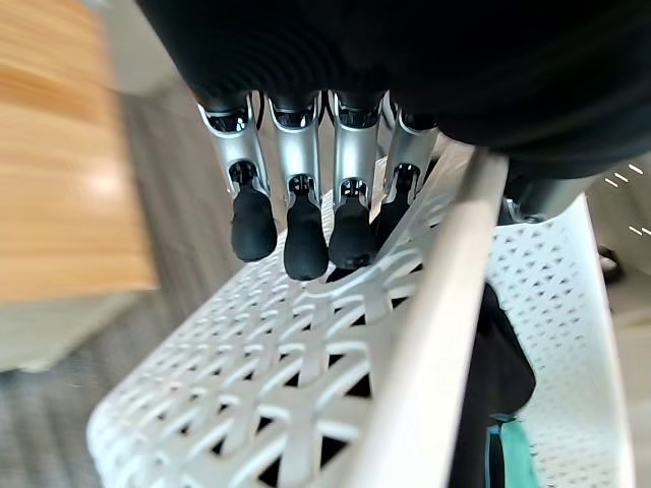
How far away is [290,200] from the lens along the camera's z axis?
11.3 cm

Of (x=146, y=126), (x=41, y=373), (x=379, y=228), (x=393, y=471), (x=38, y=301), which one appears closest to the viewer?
(x=393, y=471)

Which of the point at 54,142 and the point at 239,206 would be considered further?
the point at 54,142

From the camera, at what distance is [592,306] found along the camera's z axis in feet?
0.692

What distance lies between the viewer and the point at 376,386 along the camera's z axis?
76mm

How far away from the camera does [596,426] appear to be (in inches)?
9.75

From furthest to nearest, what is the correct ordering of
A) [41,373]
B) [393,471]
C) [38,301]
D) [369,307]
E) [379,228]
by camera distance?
[41,373]
[38,301]
[379,228]
[369,307]
[393,471]

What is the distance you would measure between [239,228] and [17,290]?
28.0 centimetres

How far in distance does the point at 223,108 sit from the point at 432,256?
2.69 inches

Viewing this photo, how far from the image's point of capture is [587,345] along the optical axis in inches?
8.82

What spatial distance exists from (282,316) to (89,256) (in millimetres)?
262

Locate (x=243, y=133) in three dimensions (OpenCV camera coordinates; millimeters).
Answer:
(-28, -41, 101)

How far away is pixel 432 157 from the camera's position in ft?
0.465

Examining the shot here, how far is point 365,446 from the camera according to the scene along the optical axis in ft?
0.176

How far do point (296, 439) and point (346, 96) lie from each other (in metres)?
0.088

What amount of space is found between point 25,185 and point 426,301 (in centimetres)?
36.6

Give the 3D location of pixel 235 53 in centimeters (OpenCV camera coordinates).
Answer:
(-2.0, -4.3, 6.6)

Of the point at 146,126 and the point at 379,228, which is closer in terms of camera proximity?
the point at 379,228

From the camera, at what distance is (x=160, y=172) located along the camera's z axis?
864mm

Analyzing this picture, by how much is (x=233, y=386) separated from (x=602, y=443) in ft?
0.975

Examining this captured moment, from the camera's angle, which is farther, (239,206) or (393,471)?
(239,206)

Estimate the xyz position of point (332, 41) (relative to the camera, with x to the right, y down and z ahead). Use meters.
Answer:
(0.000, -0.043, 0.062)

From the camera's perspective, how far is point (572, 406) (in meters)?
0.254
